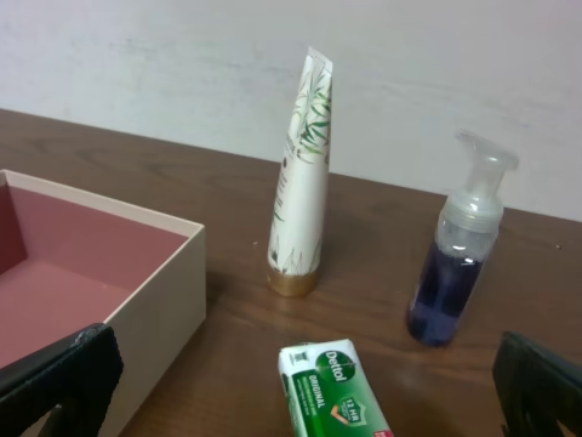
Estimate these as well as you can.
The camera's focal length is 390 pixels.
<question>What's the range from the camera to pixel (273, 345)? Roughly is fine. Spell it out.</question>
<answer>three hundred fifteen millimetres</answer>
<question>Estimate the camera's range to pixel (36, 404). Roughly is fine. Spell it out.</question>
<answer>seventy millimetres</answer>
<question>How far into the scene is pixel (575, 210), counting from the camera? Roughly is fine. Spell it out.</question>
<answer>five hundred fifty millimetres</answer>
<question>Estimate the depth separation of pixel (245, 256) relative to pixel (109, 381). Roughly is fine. Spell it out.</question>
<answer>three hundred sixteen millimetres</answer>
<question>camera to pixel (285, 283) distance pls
Roughly is fine. Spell it out.</question>
<answer>three hundred sixty-one millimetres</answer>
